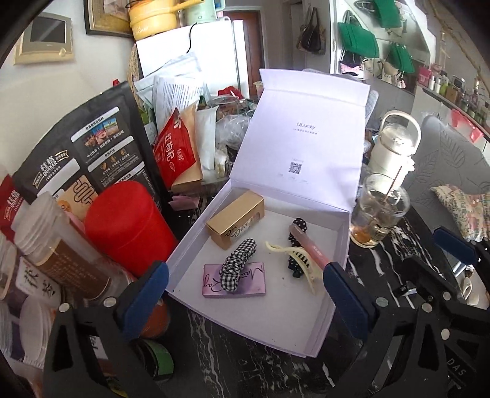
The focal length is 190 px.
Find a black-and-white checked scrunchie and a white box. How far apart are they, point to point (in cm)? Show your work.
Black-and-white checked scrunchie: at (233, 264), depth ~ 23.4 cm
White box: at (308, 118), depth ~ 31.4 cm
Gap across the image ~ 27.9 cm
Depth gap = 31.4 - 23.4 = 8.0 cm
Straight-line distance = sqrt(gap across the image**2 + depth gap**2) = sqrt(27.9**2 + 8.0**2) = 29.0 cm
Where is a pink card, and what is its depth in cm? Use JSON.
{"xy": [252, 278], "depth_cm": 25.3}
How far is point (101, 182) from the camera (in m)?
0.221
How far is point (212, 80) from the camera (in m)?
0.753
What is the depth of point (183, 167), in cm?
30.7
